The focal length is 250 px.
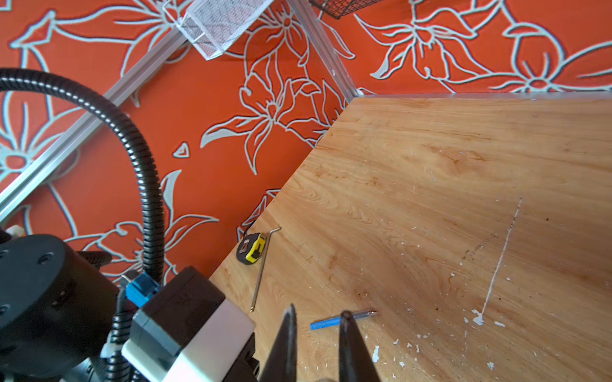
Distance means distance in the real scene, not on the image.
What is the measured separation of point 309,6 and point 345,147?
1.248ft

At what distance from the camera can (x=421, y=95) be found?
62.7cm

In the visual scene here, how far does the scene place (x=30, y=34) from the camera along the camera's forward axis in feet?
1.563

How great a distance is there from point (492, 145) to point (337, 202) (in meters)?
0.312

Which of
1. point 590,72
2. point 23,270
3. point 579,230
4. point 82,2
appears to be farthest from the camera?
point 82,2

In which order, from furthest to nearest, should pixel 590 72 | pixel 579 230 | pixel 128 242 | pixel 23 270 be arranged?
pixel 128 242 → pixel 590 72 → pixel 579 230 → pixel 23 270

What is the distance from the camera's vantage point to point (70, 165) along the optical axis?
0.551m

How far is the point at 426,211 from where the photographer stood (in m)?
0.425

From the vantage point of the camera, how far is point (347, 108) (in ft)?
2.615

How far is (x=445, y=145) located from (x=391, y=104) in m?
0.236

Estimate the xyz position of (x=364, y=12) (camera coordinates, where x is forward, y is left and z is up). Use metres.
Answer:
(0.575, -0.139, 0.395)

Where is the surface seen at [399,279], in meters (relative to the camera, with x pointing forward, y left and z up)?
(0.390, -0.146, -0.128)

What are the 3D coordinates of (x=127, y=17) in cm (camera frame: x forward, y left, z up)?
(53.3, 37.0, 34.0)

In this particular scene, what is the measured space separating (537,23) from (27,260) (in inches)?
24.86

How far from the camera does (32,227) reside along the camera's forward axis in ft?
1.805

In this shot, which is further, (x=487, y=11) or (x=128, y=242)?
(x=128, y=242)

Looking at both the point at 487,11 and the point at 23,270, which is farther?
the point at 487,11

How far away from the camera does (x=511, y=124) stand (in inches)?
16.32

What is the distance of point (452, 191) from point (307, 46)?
57.6 cm

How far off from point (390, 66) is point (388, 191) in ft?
1.125

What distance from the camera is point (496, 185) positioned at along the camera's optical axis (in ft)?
1.230

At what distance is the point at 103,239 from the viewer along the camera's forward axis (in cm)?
61.6

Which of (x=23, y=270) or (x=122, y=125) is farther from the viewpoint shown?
(x=23, y=270)
